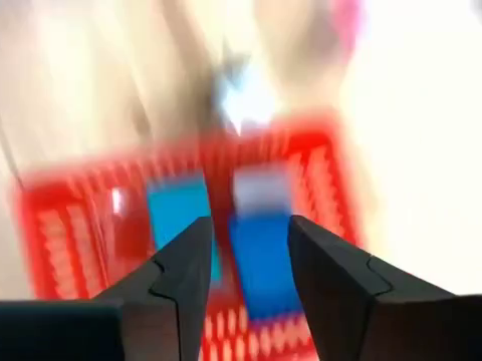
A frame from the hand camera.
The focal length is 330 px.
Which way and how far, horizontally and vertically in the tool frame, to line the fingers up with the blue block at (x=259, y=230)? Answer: 0.9 centimeters right, 4.0 centimeters down
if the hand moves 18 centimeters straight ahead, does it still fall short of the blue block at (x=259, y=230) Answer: no
